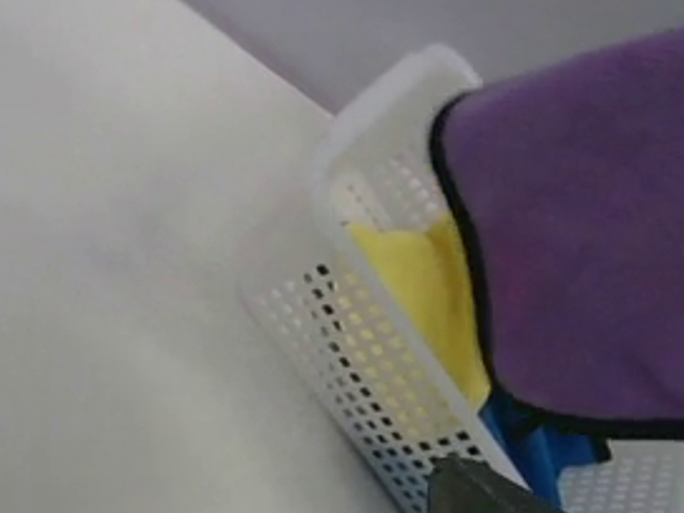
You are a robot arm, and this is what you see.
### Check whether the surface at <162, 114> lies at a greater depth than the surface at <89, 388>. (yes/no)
Yes.

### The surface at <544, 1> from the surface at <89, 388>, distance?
That's roughly 16.3 in.

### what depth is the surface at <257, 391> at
Roughly 21.9 in from the viewpoint.

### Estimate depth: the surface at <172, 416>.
Close to 19.5 in.

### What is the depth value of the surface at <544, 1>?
Close to 27.4 in.

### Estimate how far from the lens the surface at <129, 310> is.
Its depth is about 19.9 in.

